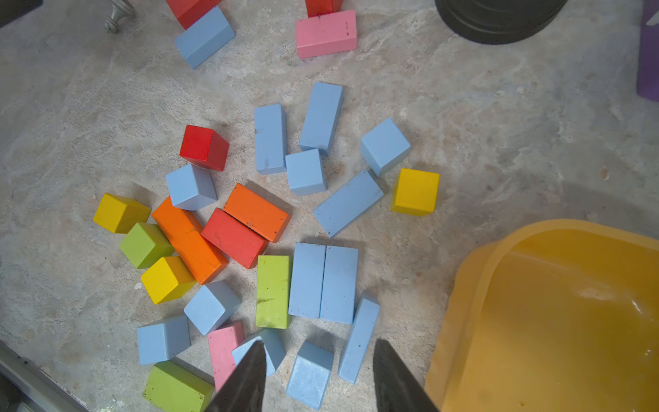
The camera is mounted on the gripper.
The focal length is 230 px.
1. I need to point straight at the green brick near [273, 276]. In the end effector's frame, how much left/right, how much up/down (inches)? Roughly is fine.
left: 2 and down: 2
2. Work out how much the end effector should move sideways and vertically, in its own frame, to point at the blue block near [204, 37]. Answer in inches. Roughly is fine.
left: 5 and up: 6
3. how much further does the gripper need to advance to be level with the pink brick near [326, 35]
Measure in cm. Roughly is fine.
22
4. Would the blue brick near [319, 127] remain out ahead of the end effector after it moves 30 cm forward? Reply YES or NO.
NO
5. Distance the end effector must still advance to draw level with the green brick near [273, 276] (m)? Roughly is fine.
0.11
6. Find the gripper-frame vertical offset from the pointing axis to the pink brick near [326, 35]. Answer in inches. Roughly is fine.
up: 5
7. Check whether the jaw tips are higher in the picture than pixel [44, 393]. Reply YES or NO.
YES
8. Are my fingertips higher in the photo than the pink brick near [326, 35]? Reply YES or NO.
NO
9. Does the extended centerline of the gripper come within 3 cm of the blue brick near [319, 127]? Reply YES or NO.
NO
